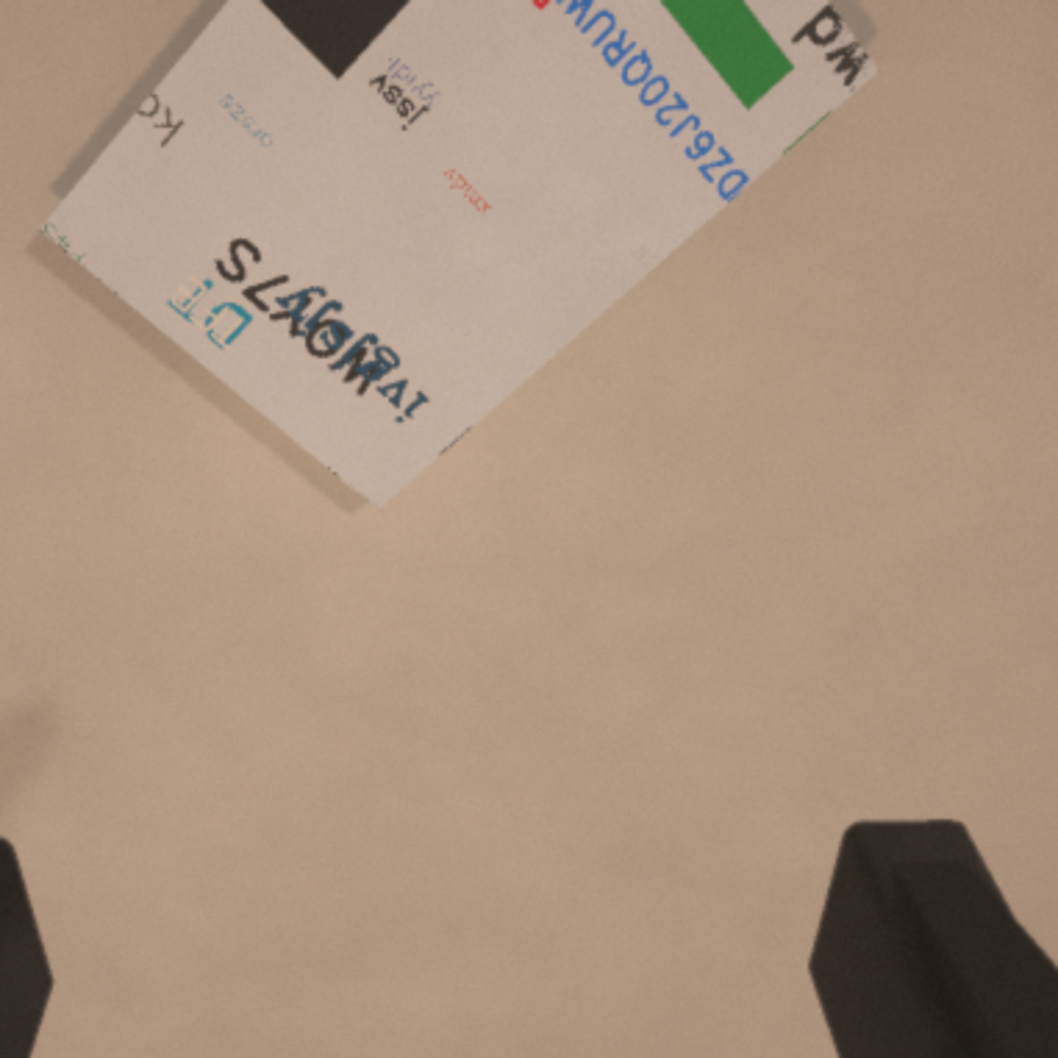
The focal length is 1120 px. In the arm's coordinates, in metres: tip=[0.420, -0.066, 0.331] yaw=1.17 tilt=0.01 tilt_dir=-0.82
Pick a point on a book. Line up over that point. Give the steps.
Book: pixel (434, 192)
Going straight down, the gripper lands at: (428, 163)
Error right in the picture ≈ 0.002 m
Error up in the picture ≈ -0.008 m
Picture right, in the arm's axes = (cos(yaw), sin(yaw)) = (cos(1.17), sin(1.17)) = (0.390, 0.921)
Picture up, in the arm's axes = (-sin(yaw), cos(yaw)) = (-0.921, 0.390)
Move = error right · picture right + error up · picture up = 0.002 · (0.390, 0.921) + (-0.008) · (-0.921, 0.390) = (0.008, -0.001) m
Goal = tip + move = (0.420, -0.066) + (0.008, -0.001) = (0.428, -0.067) m
Distance to move = √(0.008² + (-0.001)²) = 0.008 m
Lined up before the move (within 0.02 m)? 0.008 < 0.02, so yes
